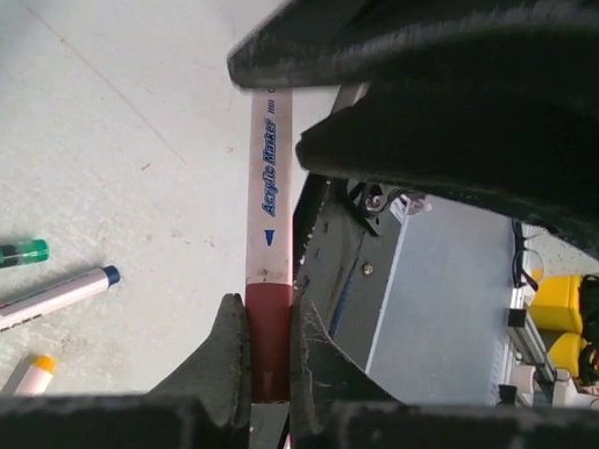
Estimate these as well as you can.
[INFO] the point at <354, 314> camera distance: 40.1 cm
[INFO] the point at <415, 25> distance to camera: 10.3 cm
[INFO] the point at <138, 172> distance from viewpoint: 24.8 cm
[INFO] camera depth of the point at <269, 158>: 15.1 cm
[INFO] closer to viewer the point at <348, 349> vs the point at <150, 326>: the point at <150, 326>
